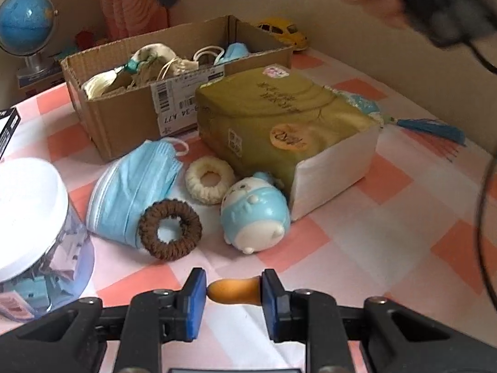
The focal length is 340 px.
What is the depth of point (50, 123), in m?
0.370
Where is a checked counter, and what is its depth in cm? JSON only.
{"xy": [467, 218], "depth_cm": 25.0}
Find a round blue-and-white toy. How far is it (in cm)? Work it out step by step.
Location: (255, 216)
Edges: (243, 178), (263, 249)
Size in pixels = sqrt((263 - 243)^2 + (249 - 178)^2) = 74 px
True size: about 4.9 cm
Depth = focal length * true size / size in pixels = 340 * 4.9 / 74 = 22.5 cm
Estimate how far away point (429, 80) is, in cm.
36.2
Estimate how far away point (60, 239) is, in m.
0.189
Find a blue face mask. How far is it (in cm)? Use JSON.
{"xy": [136, 188], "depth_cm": 24.2}
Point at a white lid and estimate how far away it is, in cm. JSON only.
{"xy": [10, 232], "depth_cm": 17.0}
